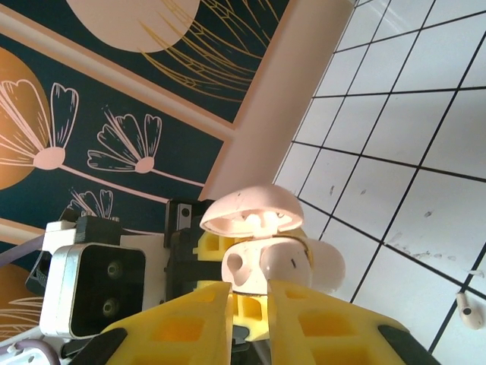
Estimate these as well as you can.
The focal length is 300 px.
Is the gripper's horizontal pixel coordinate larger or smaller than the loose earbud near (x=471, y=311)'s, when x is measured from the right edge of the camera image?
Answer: Larger
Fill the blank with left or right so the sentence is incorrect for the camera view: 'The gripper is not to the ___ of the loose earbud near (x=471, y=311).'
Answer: Left
